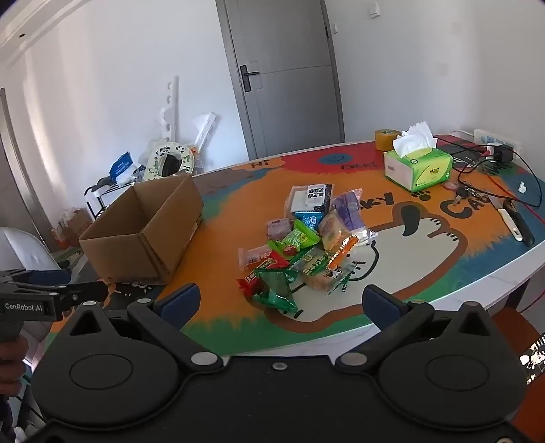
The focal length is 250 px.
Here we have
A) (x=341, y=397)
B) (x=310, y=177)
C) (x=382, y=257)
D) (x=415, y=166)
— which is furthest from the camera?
(x=310, y=177)

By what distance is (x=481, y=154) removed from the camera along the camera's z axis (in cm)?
56.0

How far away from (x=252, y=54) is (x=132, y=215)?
1790 mm

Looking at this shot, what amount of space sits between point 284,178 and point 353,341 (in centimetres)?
44.3

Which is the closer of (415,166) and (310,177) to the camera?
(415,166)

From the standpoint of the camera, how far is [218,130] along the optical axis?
6.436ft

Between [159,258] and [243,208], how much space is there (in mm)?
226

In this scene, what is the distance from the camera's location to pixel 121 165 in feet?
6.131

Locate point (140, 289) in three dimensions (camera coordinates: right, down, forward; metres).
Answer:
(-0.224, 0.103, 0.356)

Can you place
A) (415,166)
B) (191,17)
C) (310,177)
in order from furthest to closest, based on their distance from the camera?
(191,17) > (310,177) > (415,166)

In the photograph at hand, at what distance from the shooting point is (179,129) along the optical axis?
189.8 cm

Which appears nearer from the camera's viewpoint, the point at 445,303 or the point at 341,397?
the point at 341,397

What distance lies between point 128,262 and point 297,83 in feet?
6.492

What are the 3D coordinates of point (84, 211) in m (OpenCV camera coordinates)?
(-2.032, -0.144, 2.087)

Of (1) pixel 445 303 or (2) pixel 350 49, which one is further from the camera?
(2) pixel 350 49

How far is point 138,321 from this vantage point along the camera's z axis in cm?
6.8

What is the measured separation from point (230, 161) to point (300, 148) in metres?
0.618

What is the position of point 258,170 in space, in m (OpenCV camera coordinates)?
(-0.058, -0.147, 0.681)

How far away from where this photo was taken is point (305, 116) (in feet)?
6.585

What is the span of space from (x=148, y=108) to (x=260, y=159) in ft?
5.339

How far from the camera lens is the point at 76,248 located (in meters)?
2.003

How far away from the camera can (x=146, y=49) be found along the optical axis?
4.882 ft

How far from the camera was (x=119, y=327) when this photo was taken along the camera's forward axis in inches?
2.81
